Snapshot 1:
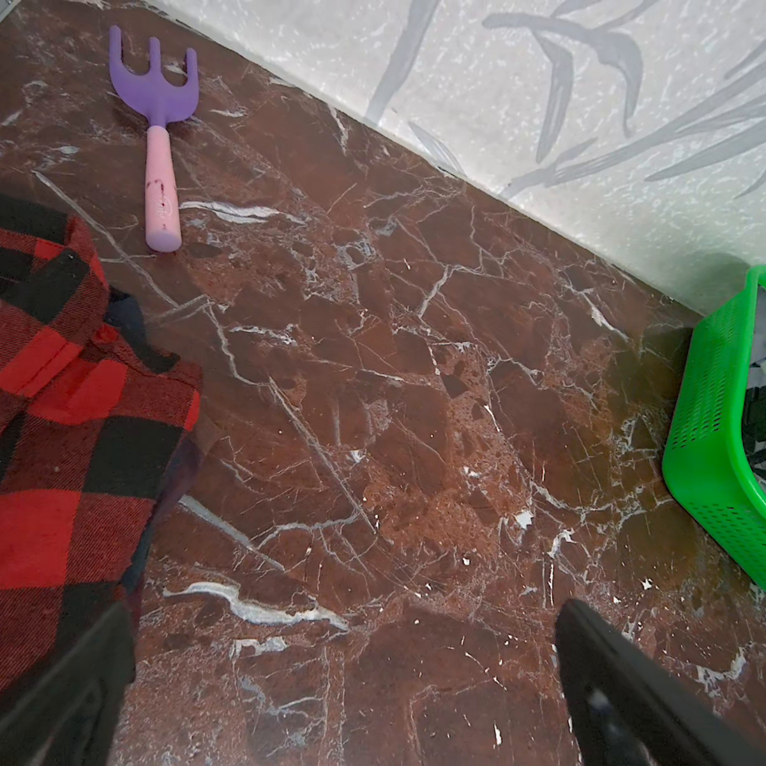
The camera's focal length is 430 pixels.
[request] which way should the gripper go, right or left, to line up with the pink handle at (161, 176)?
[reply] left
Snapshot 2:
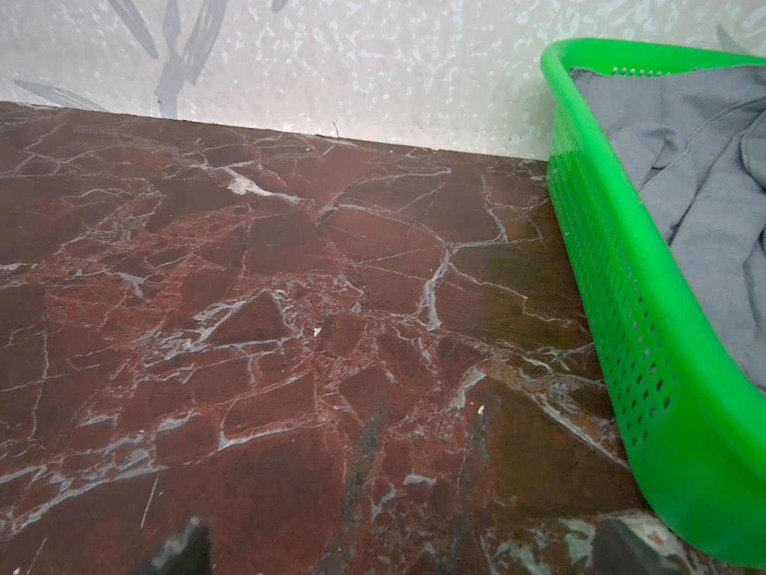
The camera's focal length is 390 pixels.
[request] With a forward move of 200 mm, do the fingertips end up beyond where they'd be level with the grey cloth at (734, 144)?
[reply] No.
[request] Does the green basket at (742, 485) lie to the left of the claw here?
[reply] No.
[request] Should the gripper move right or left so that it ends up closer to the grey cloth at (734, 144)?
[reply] right
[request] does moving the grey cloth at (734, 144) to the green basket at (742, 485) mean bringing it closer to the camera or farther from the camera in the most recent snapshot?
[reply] closer
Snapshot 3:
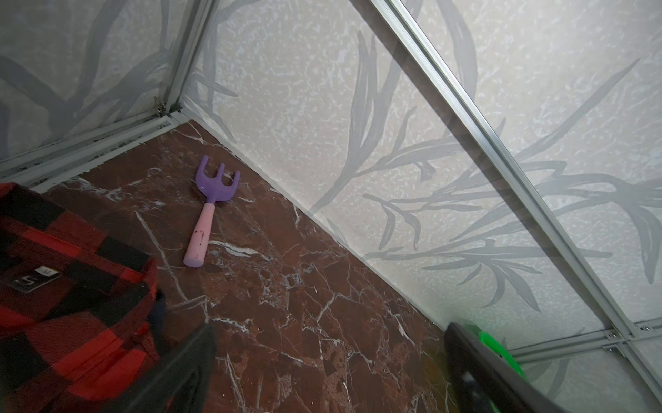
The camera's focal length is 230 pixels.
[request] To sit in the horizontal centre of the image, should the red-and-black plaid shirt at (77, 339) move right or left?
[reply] right
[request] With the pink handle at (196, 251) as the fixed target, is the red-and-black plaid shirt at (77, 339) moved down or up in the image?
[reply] up
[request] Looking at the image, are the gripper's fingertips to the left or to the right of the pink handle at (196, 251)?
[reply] right
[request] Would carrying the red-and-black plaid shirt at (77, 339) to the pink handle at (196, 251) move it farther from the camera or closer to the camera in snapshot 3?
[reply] farther
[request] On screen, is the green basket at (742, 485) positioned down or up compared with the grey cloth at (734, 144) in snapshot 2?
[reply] down
